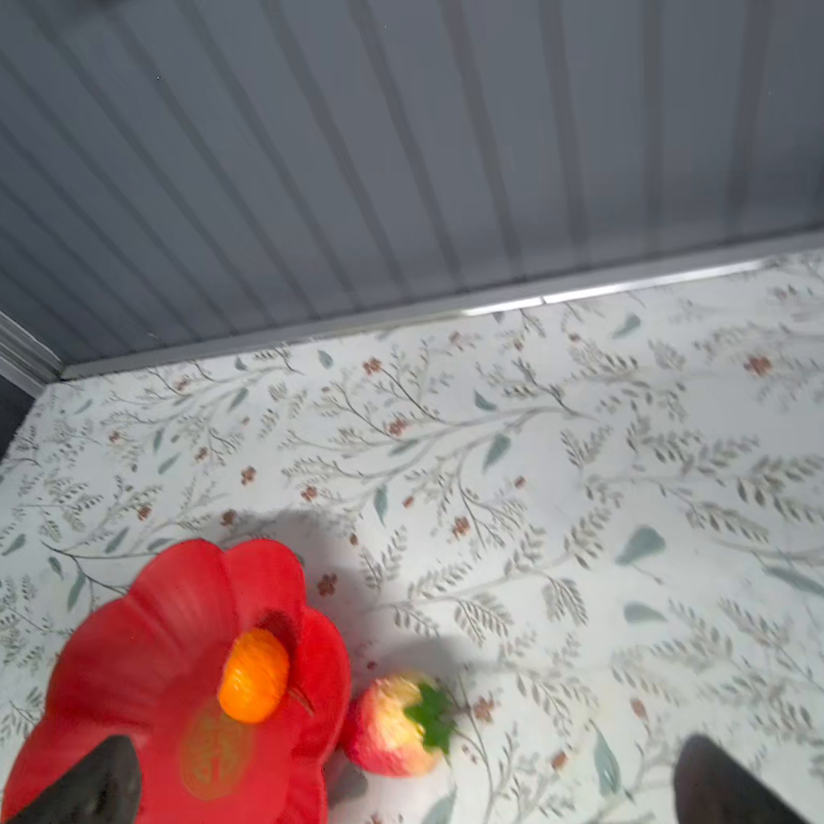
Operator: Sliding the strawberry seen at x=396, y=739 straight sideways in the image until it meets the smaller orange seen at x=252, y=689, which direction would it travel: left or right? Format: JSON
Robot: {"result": "left"}
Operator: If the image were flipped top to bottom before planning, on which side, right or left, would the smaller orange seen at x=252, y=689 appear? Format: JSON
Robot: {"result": "left"}
